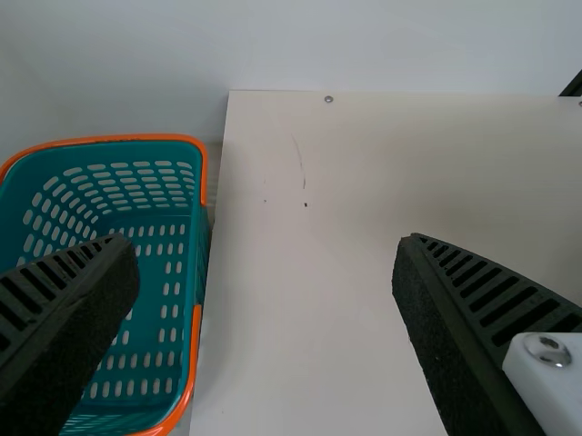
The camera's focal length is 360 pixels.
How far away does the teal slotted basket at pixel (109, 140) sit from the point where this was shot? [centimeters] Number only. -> 47
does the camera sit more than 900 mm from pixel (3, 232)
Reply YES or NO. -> NO.
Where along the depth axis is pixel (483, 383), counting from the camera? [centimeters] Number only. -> 6
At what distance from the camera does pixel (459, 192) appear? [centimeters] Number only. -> 51
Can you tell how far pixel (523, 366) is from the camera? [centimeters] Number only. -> 6
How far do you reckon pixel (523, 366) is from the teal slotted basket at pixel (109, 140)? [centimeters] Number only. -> 51
